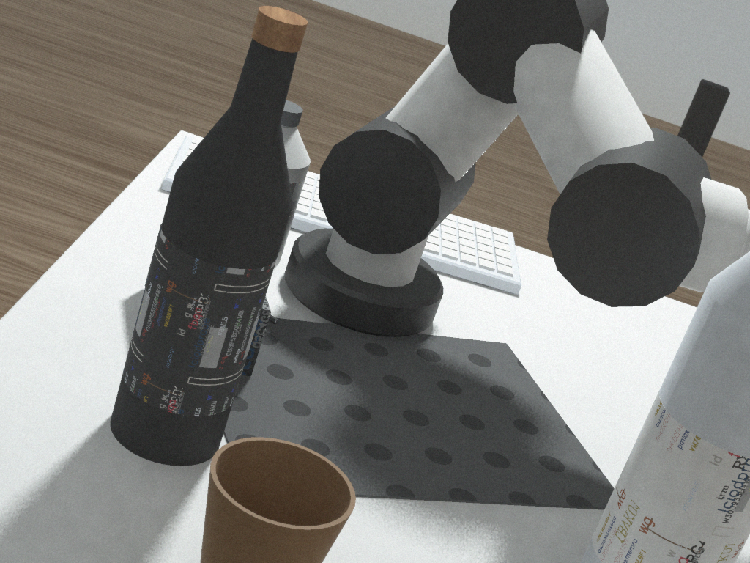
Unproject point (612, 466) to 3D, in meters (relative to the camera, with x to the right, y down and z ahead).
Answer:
(0.188, 0.147, 1.067)

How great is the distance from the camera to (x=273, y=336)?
42.64 inches

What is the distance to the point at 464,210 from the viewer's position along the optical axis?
12.658ft

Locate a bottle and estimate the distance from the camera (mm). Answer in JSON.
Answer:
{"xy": [212, 264], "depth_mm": 824}

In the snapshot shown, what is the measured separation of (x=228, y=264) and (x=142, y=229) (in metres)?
0.386

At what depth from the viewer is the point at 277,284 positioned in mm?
1174

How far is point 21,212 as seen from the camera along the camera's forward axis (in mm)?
2997

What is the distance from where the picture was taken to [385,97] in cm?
460.8

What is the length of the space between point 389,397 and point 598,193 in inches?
9.50

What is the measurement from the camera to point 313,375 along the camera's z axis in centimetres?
104.6

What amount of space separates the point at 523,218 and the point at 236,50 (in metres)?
1.250

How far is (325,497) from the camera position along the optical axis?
31.36 inches

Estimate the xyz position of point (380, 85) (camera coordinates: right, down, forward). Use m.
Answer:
(0.019, -0.686, 4.714)

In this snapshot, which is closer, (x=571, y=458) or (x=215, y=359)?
(x=215, y=359)

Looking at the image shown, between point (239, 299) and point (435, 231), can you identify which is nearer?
point (239, 299)

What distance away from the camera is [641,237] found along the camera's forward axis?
931 mm

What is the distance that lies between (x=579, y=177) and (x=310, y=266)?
29.2 cm

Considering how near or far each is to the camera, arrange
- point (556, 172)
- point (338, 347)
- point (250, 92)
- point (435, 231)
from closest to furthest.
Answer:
point (250, 92) < point (556, 172) < point (338, 347) < point (435, 231)
